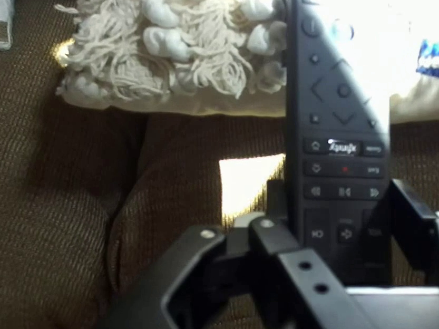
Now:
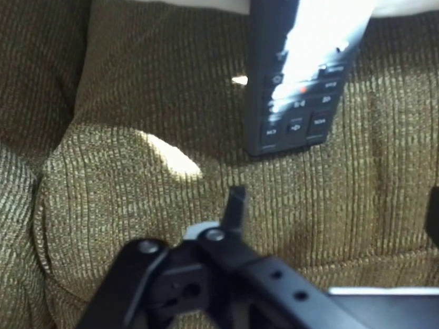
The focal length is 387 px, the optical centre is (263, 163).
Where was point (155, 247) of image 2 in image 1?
on the gripper
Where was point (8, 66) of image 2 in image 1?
[95, 132]
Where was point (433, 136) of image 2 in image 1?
hidden
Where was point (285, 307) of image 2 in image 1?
on the gripper
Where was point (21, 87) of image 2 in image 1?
[103, 148]
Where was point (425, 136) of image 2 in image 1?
hidden
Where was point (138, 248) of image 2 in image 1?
on the gripper
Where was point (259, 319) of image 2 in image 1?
on the gripper
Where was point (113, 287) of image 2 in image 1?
on the gripper
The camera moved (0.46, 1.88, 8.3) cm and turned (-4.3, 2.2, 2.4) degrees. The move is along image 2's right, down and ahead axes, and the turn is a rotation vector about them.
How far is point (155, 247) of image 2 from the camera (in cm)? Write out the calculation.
Match in image 1: it moves with the camera, so can't triangulate
Depth by eye: about 11.0 cm
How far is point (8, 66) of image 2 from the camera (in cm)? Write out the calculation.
Match in image 1: (95, 132)
Lens distortion: small
Without the rotation = (95, 132) rotated by (4.3, -2.2, -2.4) degrees = (74, 109)
Disparity in x = 74 - 8 = 66 px
Pixels from centre = 74 - 263 = -189 px
Depth = (focal length * move right - pixels from centre * move ahead) / disparity = (387 * 0.46 - (-189) * 8.3) / 66 = (178.02 - (-1568.7)) / 66 = 1746.72 / 66 = 26.5 cm
